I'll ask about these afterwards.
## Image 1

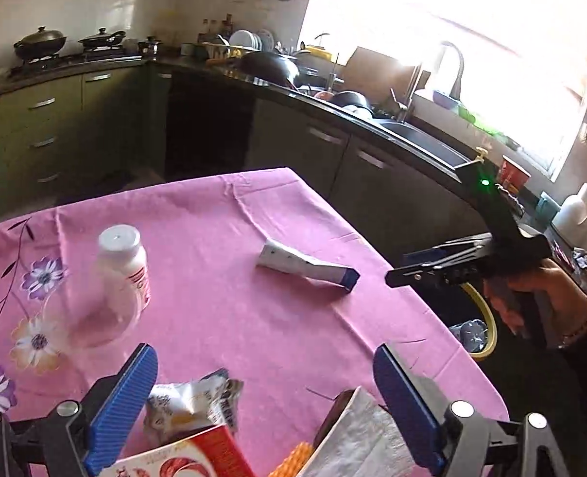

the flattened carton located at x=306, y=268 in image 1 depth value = 35.8 cm
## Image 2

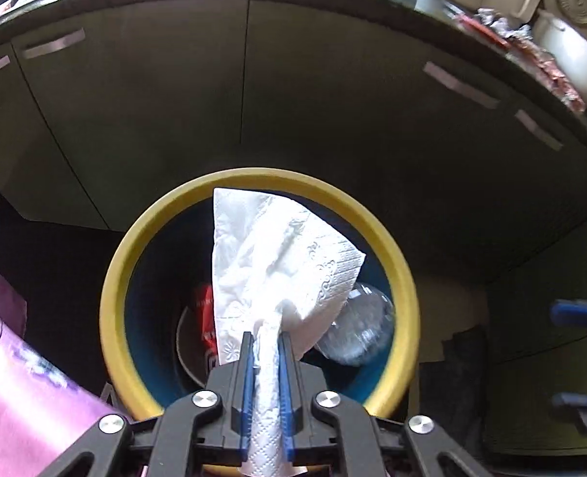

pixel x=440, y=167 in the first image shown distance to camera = 74.4 cm
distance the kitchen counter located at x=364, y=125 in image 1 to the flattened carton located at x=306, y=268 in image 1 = 64.4 cm
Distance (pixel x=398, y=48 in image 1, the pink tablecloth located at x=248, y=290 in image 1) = 140.8 cm
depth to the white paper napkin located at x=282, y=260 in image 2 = 13.1 cm
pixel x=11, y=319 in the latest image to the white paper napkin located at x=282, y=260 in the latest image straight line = 49.6 cm
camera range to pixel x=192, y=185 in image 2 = 22.9 cm
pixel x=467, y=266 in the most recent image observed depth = 81.9 cm
